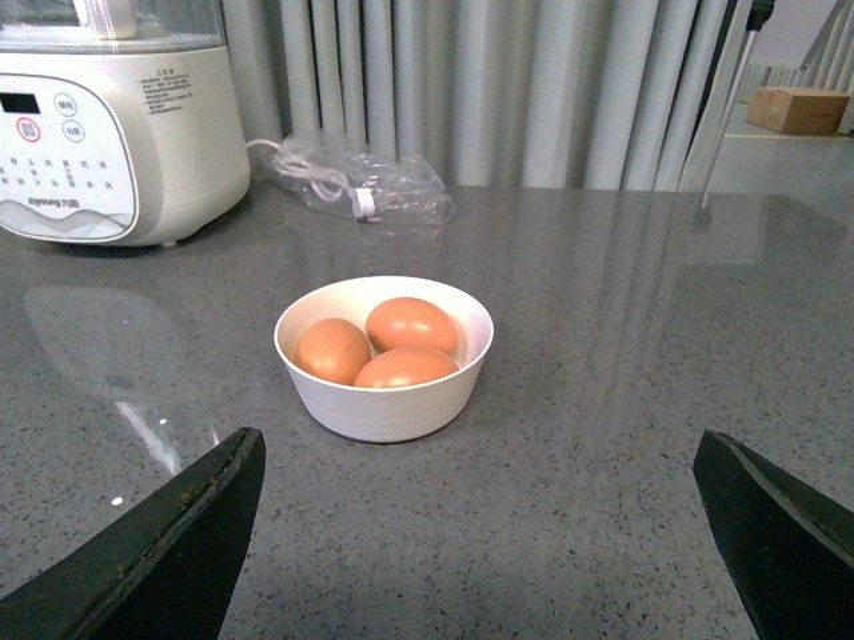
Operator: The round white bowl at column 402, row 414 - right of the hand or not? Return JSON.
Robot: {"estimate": false}
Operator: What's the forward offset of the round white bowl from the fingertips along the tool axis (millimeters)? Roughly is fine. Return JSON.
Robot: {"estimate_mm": 126}
